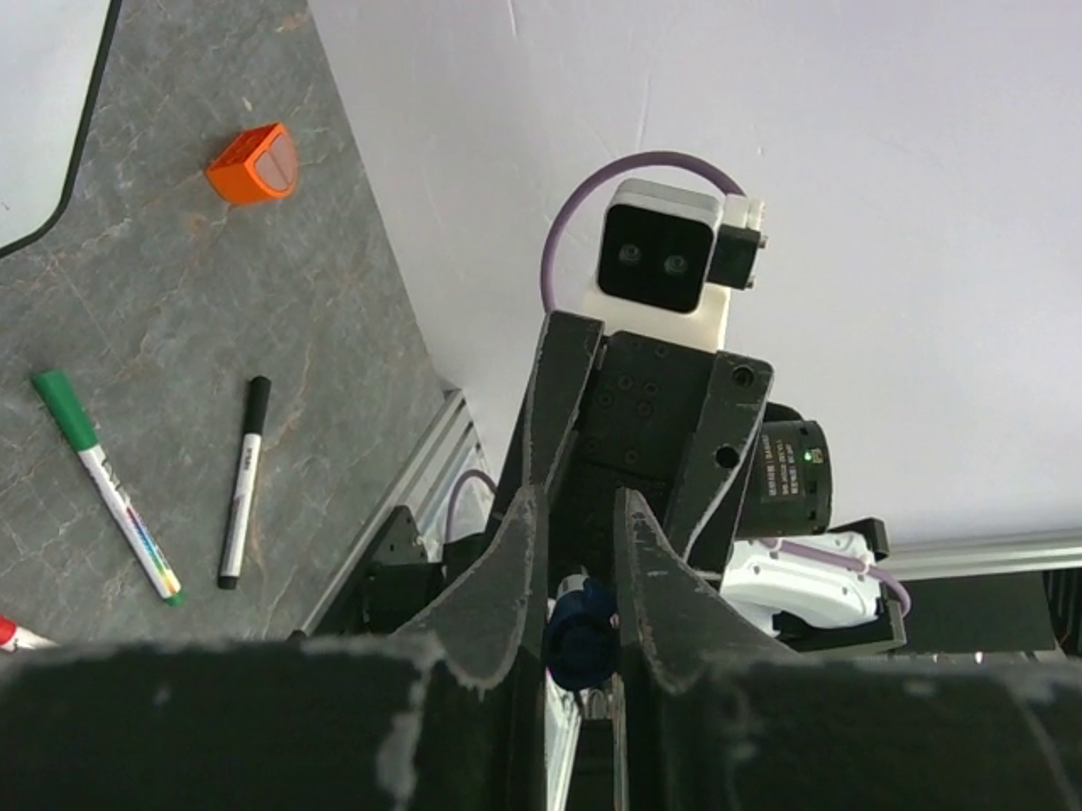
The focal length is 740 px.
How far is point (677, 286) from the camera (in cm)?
28.1
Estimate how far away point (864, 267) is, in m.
0.71
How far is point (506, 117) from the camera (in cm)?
68.7
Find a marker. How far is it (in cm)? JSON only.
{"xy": [53, 387], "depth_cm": 34.4}
